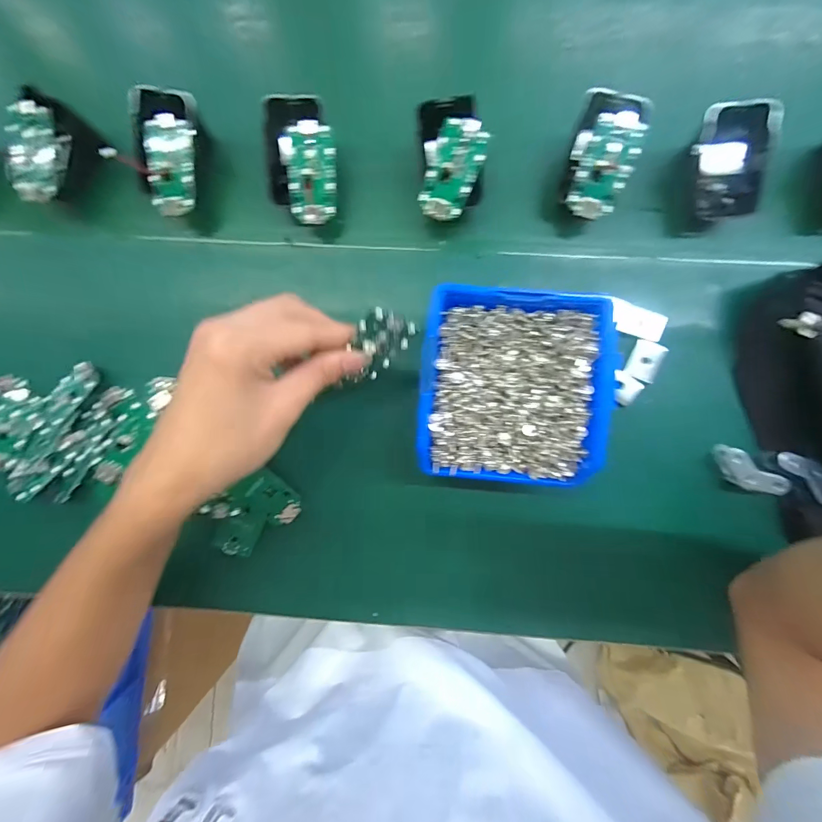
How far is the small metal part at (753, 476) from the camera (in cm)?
27.3
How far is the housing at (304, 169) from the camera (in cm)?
26.8
